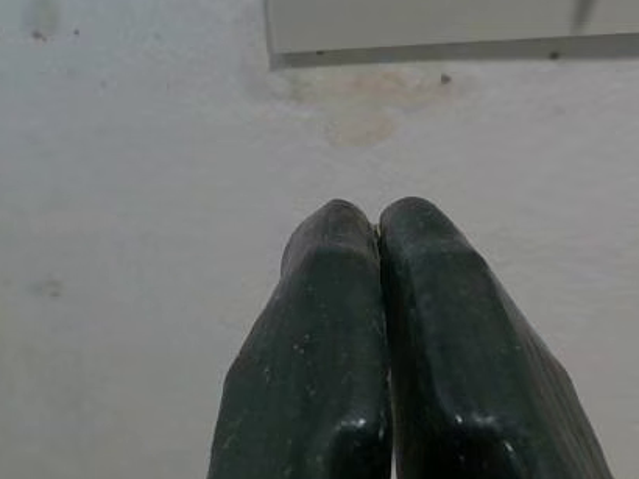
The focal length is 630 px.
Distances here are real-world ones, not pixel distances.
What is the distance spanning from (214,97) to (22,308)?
221 millimetres

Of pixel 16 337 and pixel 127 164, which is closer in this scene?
pixel 127 164

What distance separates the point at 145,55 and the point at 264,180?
92mm

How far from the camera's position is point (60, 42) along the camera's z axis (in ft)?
1.13

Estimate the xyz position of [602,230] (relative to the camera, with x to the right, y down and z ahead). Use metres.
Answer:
(0.137, -0.005, 0.307)

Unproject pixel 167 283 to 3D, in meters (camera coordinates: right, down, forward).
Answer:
(-0.094, 0.027, 0.396)

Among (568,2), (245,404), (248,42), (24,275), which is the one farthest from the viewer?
(24,275)

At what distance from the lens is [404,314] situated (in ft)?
0.23

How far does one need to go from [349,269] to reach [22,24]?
343 mm

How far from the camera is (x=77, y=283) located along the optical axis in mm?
416

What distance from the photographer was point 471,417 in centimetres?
5.9

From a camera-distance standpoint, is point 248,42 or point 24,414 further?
point 24,414

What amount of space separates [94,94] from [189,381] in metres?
0.19

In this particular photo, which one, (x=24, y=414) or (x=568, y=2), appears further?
(x=24, y=414)

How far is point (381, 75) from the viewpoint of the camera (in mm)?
302

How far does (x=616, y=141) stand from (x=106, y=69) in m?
0.26

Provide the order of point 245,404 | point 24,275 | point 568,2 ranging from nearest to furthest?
point 245,404 → point 568,2 → point 24,275

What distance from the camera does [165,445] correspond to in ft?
1.50

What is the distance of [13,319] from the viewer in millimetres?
447

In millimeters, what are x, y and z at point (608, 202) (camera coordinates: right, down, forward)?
(137, -18, 300)

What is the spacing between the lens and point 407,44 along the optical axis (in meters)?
0.29

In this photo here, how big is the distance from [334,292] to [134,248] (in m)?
0.34

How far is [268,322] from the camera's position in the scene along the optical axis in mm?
71
